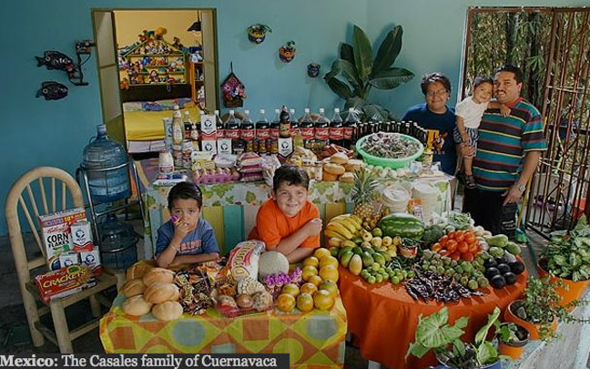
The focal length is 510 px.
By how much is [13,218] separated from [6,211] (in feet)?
0.20

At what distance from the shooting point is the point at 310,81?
649cm

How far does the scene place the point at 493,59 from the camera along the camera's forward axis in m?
7.08

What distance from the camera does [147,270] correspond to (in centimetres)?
294

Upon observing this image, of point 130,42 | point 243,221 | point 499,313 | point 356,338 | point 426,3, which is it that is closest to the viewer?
point 499,313

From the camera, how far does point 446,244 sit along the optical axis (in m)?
3.21

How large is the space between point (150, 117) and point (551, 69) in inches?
234

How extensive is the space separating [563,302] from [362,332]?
120cm

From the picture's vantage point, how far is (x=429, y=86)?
15.3 feet

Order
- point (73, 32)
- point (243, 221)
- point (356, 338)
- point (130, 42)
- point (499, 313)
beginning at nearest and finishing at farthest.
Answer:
point (499, 313) < point (356, 338) < point (243, 221) < point (73, 32) < point (130, 42)

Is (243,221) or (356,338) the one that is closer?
(356,338)

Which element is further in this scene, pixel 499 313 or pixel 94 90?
pixel 94 90

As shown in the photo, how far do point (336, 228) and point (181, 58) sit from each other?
7020mm

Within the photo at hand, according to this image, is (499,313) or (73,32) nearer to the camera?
(499,313)

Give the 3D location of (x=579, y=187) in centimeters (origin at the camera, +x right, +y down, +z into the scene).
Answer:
(324, 3, 576)

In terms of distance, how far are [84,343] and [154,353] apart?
138 cm

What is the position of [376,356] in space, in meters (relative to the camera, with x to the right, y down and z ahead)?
(0.48, 1.01, 2.97)

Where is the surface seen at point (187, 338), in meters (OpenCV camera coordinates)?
(-0.56, 0.79, 2.60)

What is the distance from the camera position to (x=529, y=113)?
422 centimetres

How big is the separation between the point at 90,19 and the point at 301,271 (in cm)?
396

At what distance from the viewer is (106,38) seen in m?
5.77

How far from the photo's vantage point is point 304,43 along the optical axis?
632 centimetres

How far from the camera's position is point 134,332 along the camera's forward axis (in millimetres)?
2564
